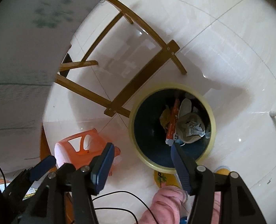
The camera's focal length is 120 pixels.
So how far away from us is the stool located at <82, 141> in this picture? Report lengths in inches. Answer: approx. 30.6 inches
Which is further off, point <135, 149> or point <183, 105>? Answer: point <183, 105>
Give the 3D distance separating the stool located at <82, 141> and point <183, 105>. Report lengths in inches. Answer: approx. 27.7 inches
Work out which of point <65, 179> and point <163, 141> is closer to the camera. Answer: point <65, 179>
